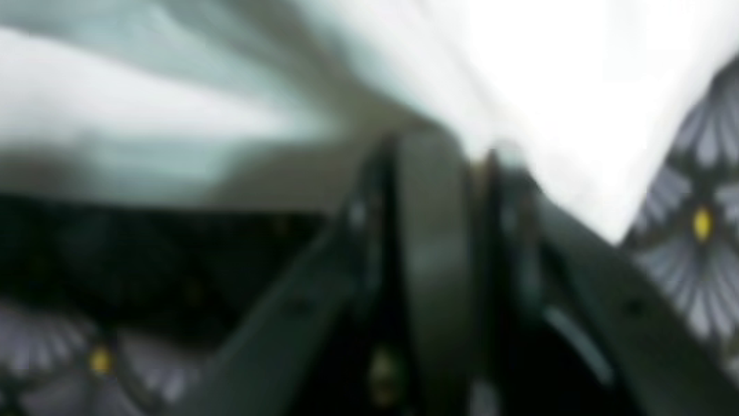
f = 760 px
Point [422, 273] — depth? [cm] 9.6 cm
Compute the depth of point [80, 256] in camera coordinates. [cm] 19.1 cm
Give me the depth of point [291, 255]. [cm] 18.1 cm
Tell me the distance from the camera to point [40, 259]. [cm] 19.3 cm
Need depth of point [120, 251] from the camera. [cm] 18.9 cm
How far from the camera would you say point [106, 327] is? [cm] 18.7 cm
